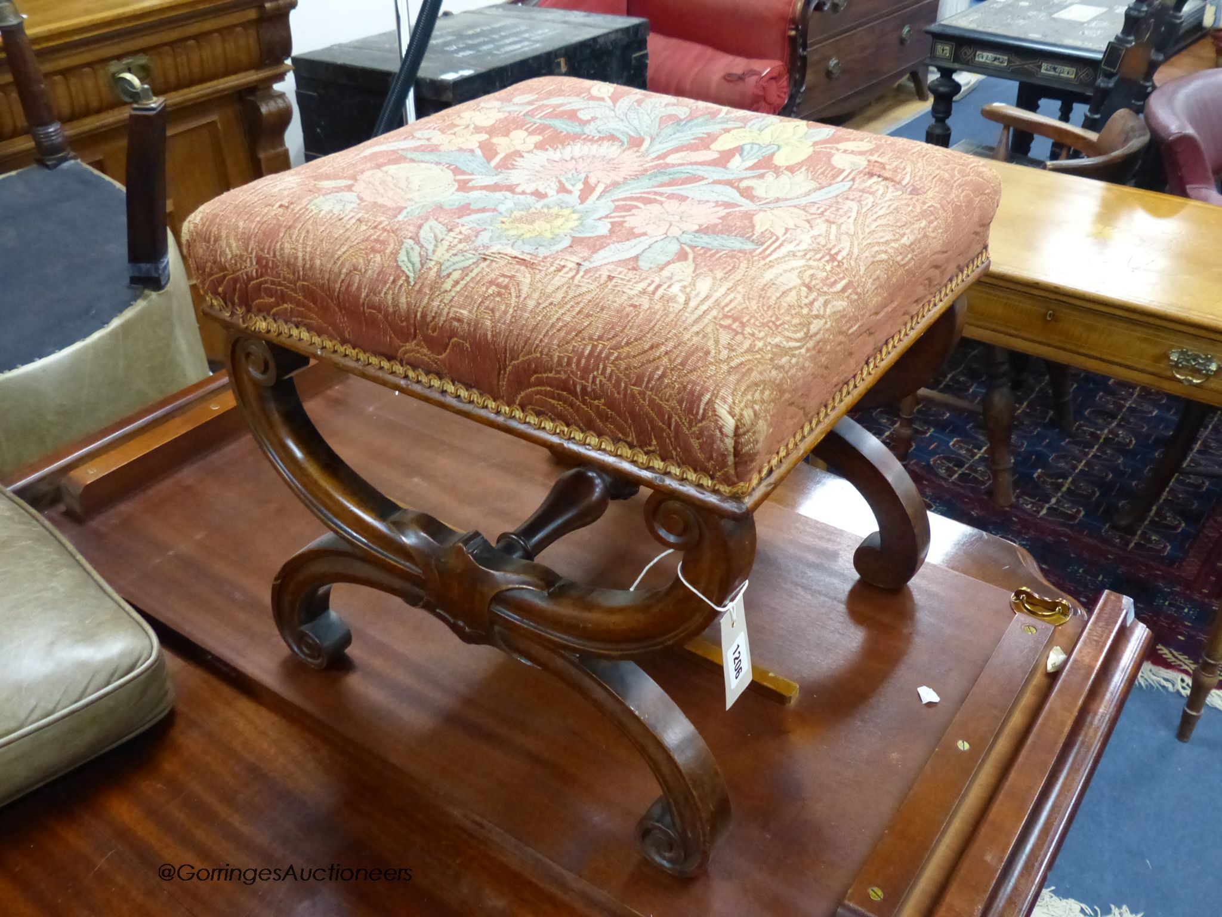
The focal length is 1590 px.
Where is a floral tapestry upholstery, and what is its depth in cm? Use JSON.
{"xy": [611, 267], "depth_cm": 99.5}
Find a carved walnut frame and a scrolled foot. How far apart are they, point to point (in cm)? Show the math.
Carved walnut frame: pixel (554, 599), depth ≈ 110.7 cm
Scrolled foot: pixel (661, 750), depth ≈ 107.9 cm
Offset across the image ≈ 12.4 cm
Depth offset = 110.7 − 107.9 = 2.8 cm
Distance = √(offset across the image² + depth offset²) = √(12.4² + 2.8²) = 12.7 cm
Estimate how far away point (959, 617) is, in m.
1.355
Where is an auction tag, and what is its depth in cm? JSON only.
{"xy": [734, 651], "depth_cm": 112.5}
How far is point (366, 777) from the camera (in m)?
1.245
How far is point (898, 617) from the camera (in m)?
1.356
